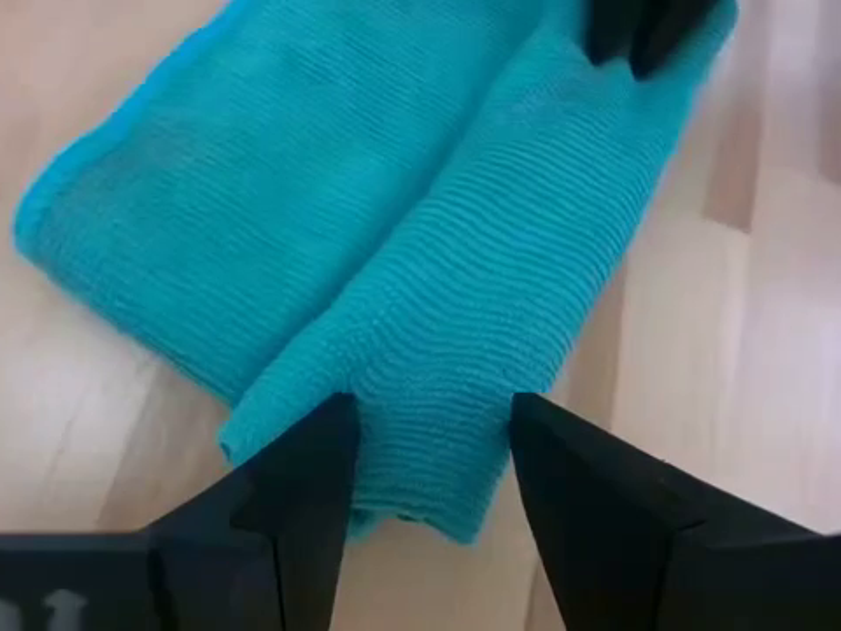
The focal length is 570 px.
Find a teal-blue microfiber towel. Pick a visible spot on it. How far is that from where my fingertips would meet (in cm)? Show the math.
Where the fingertips would meet: at (427, 420), depth ~ 11.0 cm
Teal-blue microfiber towel: at (340, 216), depth ~ 13.3 cm
Forward = object depth - fingertip depth = 13.3 - 11.0 = 2.3 cm
Right of the fingertips ~ -1.8 cm
Down from the fingertips ~ -4.3 cm
Straight-line distance = sqrt(forward**2 + right**2 + down**2) = sqrt(2.3**2 + (-1.8)**2 + (-4.3)**2) = 5.2 cm
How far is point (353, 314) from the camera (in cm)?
11.7
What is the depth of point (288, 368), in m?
0.112
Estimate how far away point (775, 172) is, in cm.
15.7
